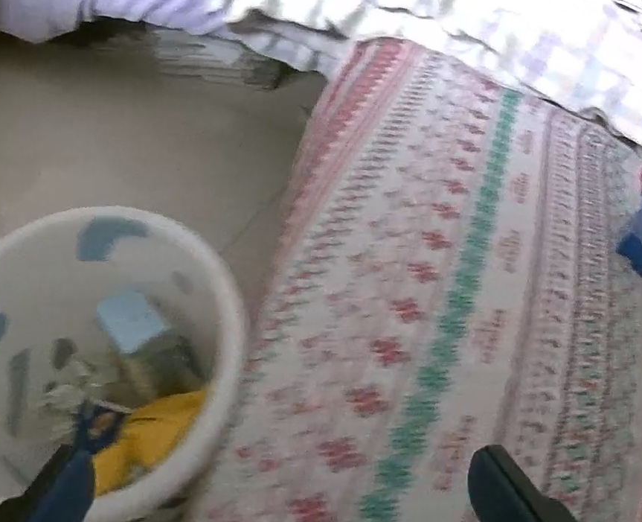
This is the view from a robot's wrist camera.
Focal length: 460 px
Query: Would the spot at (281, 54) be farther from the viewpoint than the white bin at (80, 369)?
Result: yes
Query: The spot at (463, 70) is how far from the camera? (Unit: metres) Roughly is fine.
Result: 0.40 metres
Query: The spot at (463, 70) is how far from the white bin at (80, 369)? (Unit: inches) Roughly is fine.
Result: 17 inches
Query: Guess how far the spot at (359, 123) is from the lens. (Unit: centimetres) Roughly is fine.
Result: 33 centimetres
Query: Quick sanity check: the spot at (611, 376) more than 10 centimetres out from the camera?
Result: yes
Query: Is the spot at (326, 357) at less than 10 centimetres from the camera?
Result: no
